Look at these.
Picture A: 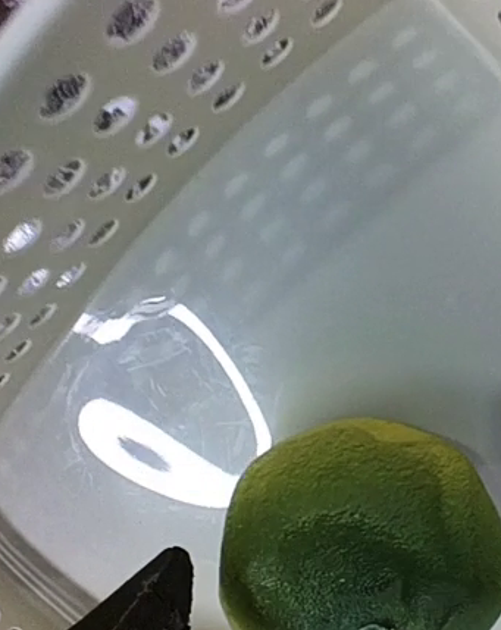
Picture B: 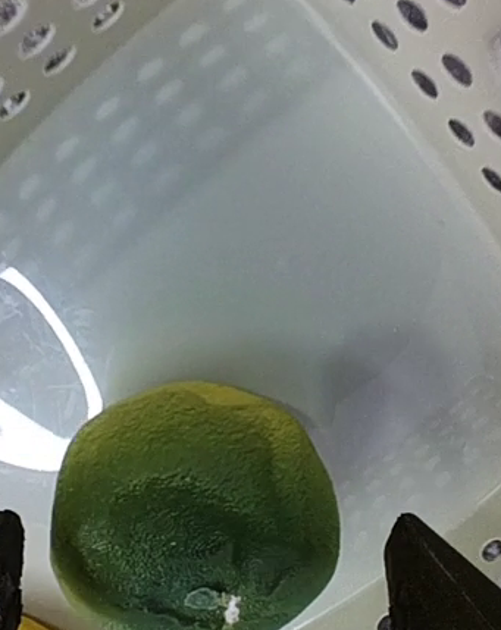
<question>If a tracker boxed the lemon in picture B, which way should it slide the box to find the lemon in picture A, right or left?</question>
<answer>right</answer>
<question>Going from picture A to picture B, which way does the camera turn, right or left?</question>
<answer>right</answer>
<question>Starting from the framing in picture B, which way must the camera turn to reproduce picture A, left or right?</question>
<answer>left</answer>
